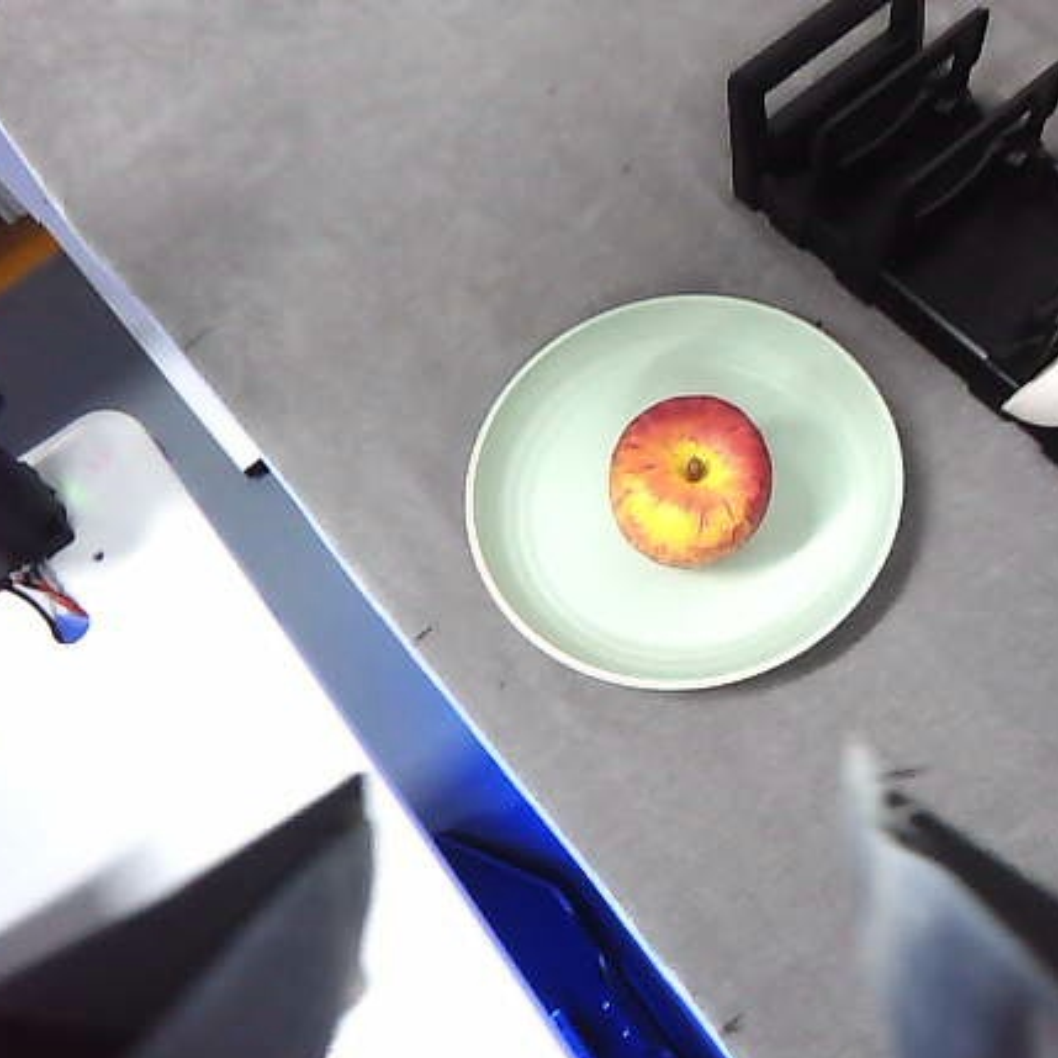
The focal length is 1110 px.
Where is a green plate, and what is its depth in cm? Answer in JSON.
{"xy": [635, 622], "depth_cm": 50.4}
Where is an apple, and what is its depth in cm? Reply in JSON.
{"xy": [689, 462], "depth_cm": 46.6}
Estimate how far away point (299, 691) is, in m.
0.518
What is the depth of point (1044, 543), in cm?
49.9
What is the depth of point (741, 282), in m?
0.572
